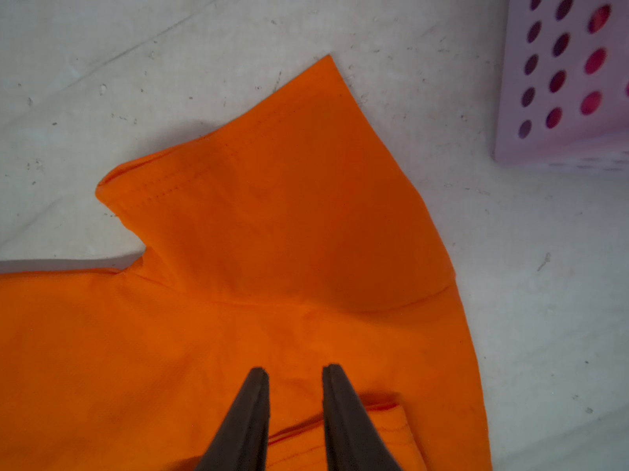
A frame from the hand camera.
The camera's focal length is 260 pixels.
Pixel column 68, row 182 lies at roughly one hundred thirty-nine millimetres from the camera.
Pixel column 257, row 246 lies at roughly one hundred forty-nine millimetres from the camera.
Pixel column 278, row 52 lies at roughly one hundred forty-eight millimetres from the camera.
Pixel column 196, row 395 lies at roughly one hundred fifty millimetres from the camera.
Pixel column 512, row 278 lies at roughly one hundred seventy millimetres from the camera.
